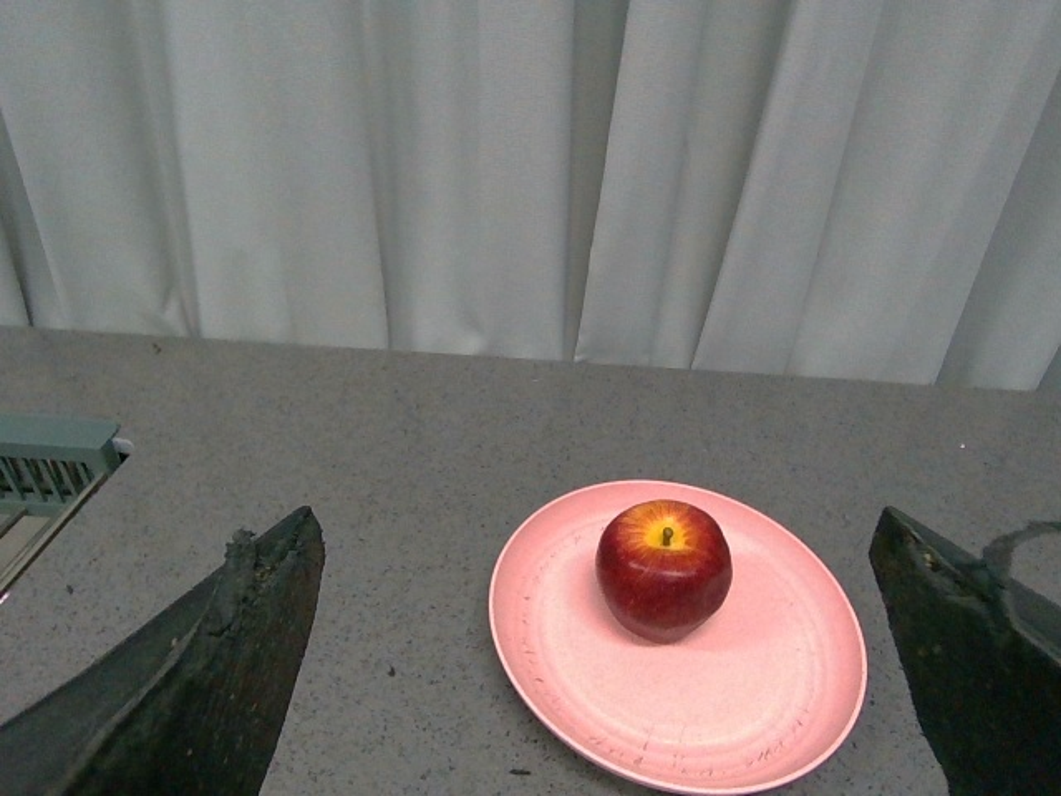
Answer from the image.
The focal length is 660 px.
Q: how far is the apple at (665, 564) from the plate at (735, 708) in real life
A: 9.1cm
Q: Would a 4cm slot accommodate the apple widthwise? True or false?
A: False.
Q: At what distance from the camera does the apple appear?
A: Somewhere near 37.2cm.
